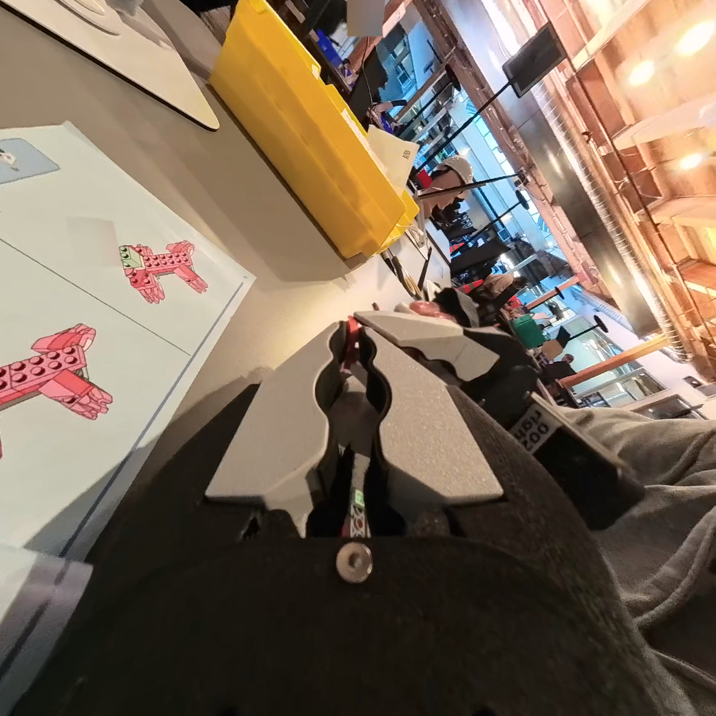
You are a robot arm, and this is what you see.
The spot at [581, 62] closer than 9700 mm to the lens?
Yes
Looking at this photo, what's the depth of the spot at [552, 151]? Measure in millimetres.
4840 mm
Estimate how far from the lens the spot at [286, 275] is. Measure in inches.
10.6 in
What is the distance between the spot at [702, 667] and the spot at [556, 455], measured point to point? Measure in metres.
0.155 m
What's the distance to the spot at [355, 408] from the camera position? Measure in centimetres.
24.5 cm
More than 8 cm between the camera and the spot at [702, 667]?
Yes
